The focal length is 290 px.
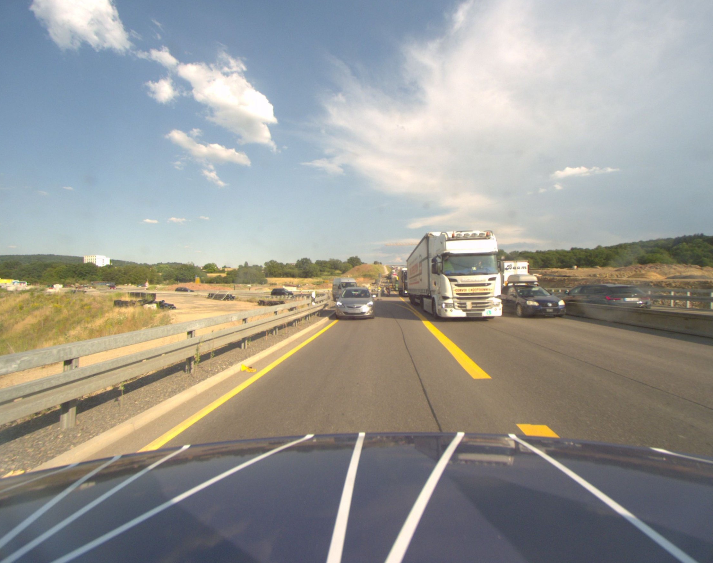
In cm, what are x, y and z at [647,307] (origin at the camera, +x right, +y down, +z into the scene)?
(1038, 94, 1017)

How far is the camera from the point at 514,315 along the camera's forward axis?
13524mm

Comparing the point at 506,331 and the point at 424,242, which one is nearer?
the point at 506,331

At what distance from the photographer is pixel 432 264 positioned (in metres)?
12.2

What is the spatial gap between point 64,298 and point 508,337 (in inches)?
2829

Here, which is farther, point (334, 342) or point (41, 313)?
point (41, 313)

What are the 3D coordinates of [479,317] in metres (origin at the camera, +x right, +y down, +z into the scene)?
(4.92, 1.43, 11.43)

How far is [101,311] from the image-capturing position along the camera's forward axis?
33056 mm

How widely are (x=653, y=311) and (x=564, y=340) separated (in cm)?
516

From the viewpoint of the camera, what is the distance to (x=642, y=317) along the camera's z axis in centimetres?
905

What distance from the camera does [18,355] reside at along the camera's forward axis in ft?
104

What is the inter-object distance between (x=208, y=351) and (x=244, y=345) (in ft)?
5.92

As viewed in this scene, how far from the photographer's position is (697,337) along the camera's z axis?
24.6 feet

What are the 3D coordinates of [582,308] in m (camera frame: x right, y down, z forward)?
(9.62, 1.14, 12.15)

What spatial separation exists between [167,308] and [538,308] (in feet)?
125

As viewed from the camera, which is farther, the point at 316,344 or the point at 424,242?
the point at 424,242

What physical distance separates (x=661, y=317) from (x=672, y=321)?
1.03ft

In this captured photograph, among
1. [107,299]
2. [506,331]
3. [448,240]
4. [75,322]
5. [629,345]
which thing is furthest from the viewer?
[107,299]

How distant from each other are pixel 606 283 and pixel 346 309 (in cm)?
3764

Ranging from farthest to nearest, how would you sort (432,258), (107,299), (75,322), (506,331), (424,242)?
(107,299) > (75,322) > (424,242) > (432,258) > (506,331)

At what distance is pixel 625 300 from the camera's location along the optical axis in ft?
35.9

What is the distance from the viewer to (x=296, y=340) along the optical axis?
28.1ft

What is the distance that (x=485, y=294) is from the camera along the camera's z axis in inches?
448
